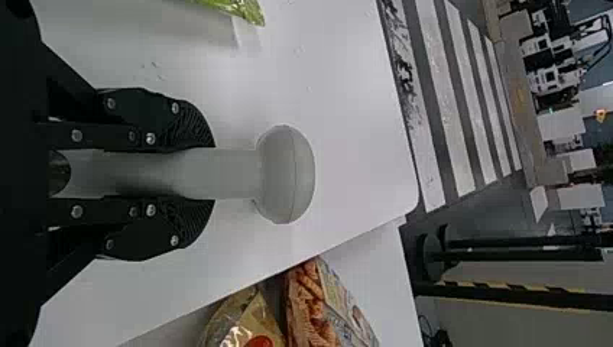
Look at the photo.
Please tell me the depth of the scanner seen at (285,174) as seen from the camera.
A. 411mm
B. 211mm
B. 211mm
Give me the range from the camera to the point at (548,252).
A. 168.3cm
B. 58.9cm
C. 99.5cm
A. 168.3cm
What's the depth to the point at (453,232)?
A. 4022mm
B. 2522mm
B. 2522mm
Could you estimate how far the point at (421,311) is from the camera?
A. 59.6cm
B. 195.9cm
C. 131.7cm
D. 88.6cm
B. 195.9cm
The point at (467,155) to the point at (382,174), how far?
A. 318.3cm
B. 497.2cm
A. 318.3cm
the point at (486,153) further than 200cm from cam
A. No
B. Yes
B. Yes
